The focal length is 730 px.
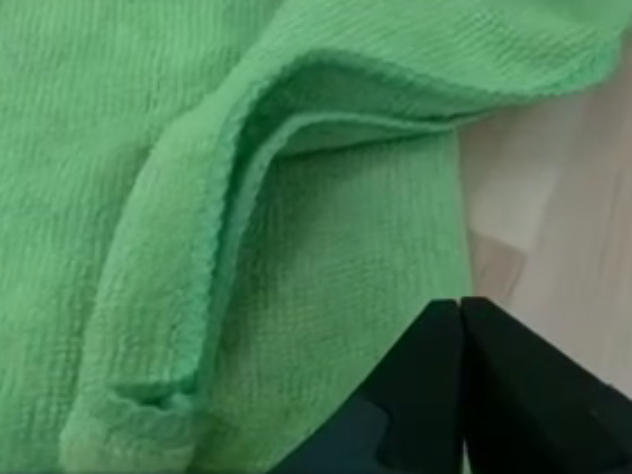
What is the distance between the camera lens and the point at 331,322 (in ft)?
0.483

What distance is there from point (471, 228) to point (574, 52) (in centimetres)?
4.4

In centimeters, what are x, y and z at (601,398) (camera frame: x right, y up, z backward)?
(2.8, -1.6, -7.0)

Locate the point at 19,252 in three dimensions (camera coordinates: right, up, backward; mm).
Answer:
(-60, -3, -156)

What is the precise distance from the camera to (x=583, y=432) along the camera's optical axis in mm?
64

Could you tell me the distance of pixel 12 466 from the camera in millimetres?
140

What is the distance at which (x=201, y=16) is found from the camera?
18.0 cm

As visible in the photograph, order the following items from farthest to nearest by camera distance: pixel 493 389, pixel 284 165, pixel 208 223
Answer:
pixel 284 165 > pixel 208 223 > pixel 493 389

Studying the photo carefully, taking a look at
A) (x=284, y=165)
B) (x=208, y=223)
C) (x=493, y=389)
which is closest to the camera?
(x=493, y=389)

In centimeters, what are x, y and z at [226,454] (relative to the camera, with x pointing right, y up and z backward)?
(-1.6, -4.0, -13.9)

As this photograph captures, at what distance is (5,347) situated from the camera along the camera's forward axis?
5.81 inches

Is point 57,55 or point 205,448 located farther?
point 57,55

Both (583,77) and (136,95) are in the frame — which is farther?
(136,95)

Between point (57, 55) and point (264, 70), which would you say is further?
point (57, 55)

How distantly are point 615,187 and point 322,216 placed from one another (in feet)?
0.223

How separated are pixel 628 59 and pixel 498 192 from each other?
2.15 inches

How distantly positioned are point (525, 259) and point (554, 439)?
3.76 inches

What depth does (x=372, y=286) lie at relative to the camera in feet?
0.490

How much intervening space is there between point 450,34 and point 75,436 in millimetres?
108

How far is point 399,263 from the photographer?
15.1cm

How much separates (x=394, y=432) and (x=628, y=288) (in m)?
0.105

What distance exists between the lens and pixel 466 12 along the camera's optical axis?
15.3 cm

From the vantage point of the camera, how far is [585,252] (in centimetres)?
15.5
